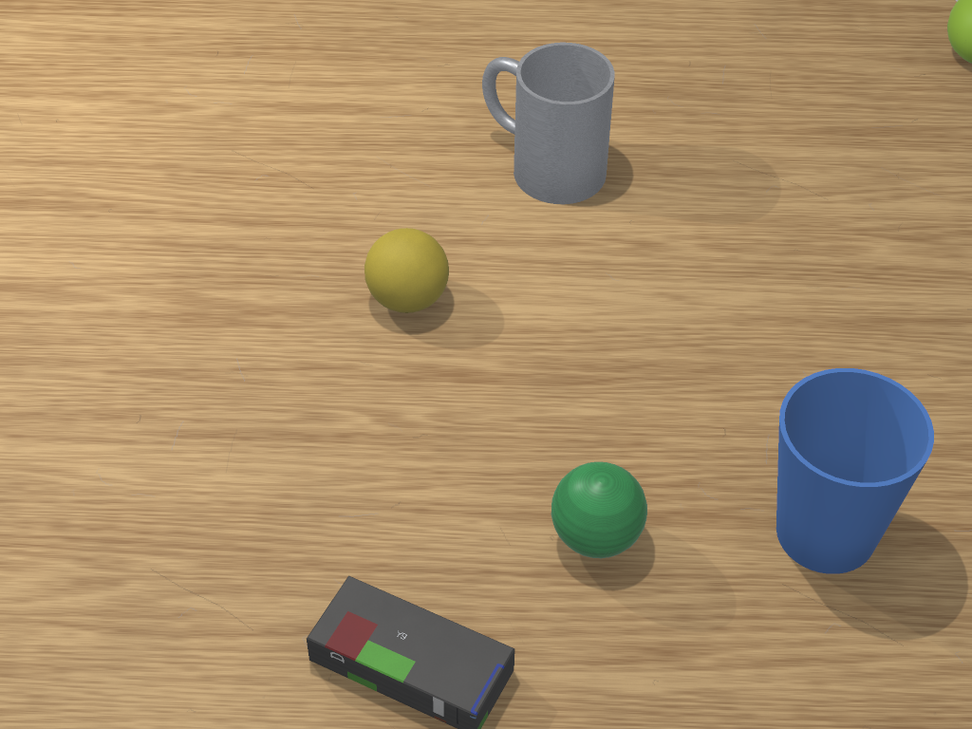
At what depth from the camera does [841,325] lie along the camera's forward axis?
1.093 meters

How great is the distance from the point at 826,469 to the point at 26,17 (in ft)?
2.459

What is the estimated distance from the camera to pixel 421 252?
1.060 m

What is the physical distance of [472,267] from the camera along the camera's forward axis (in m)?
1.126

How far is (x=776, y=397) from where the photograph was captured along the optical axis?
3.445 ft

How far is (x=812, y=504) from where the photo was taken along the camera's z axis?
2.974ft

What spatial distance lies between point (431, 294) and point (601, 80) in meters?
0.210

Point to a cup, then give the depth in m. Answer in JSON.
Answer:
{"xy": [850, 446], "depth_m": 0.965}

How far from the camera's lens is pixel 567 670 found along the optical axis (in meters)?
0.915

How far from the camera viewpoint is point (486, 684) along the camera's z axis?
2.890ft

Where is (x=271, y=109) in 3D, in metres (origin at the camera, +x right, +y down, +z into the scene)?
(-0.164, -0.195, 1.236)

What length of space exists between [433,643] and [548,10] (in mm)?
618

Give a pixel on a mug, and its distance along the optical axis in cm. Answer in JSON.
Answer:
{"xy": [556, 130], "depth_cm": 111.7}

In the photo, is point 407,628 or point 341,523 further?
point 341,523

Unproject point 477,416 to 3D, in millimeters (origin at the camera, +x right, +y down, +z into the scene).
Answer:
(-5, 33, 1038)

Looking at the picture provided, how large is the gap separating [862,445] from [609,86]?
315 millimetres

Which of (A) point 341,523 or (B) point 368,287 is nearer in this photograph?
(A) point 341,523

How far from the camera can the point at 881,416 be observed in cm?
94.0

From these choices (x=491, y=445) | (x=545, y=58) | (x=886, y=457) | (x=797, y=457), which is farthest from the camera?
(x=545, y=58)
